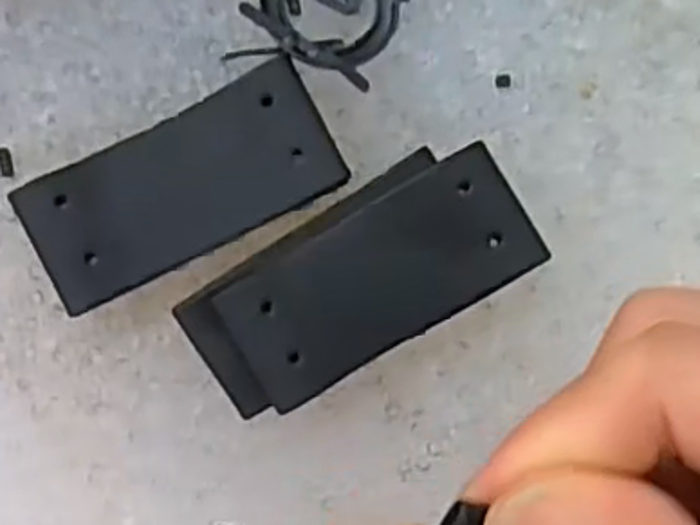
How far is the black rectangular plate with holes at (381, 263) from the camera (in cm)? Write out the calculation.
Edge pixels: (241, 359), (515, 195)
Real size ≈ 6.1 cm
Size in the image = √((515 - 241)² + (359 - 195)²) = 319 px
Focal length ≈ 1010 px
Depth = focal length · real size / size in the image = 1010 · 6.1 / 319 = 19.3 cm
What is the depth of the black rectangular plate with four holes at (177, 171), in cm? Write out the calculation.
Edge pixels: (41, 264), (323, 119)
Real size ≈ 6.2 cm
Size in the image = √((323 - 41)² + (264 - 119)²) = 317 px
Depth = focal length · real size / size in the image = 1010 · 6.2 / 317 = 19.8 cm
